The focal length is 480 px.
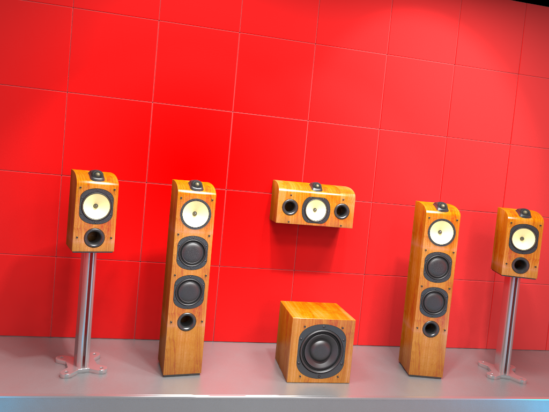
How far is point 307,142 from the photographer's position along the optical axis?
3.14 metres

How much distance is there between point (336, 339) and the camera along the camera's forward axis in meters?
2.63

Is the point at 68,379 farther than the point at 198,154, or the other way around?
the point at 198,154

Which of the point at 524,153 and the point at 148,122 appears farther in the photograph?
the point at 524,153

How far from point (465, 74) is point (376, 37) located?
69 centimetres

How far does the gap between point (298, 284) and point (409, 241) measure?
2.75 ft

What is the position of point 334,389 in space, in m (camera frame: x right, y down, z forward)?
(0.32, 0.99, 2.56)

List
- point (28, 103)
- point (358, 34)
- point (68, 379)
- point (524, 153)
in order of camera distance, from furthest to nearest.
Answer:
point (524, 153)
point (358, 34)
point (28, 103)
point (68, 379)

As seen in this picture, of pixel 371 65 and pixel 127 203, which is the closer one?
pixel 127 203

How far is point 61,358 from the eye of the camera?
2.58 meters

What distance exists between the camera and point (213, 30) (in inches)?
117

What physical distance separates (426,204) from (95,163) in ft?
6.65

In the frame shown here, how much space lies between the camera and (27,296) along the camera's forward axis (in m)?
2.89

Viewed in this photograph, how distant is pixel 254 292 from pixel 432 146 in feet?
5.21

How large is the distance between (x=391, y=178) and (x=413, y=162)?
0.20 m

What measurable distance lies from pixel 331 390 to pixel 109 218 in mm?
1479

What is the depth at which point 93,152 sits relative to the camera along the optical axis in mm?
2904

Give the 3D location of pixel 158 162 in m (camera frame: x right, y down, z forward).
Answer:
(-0.72, -0.27, 2.98)

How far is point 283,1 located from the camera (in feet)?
10.0

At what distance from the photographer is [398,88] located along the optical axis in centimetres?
323

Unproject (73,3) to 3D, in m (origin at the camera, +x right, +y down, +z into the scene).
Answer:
(-1.20, -1.20, 2.83)

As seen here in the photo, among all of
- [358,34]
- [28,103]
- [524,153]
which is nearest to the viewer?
[28,103]

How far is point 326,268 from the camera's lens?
322 centimetres
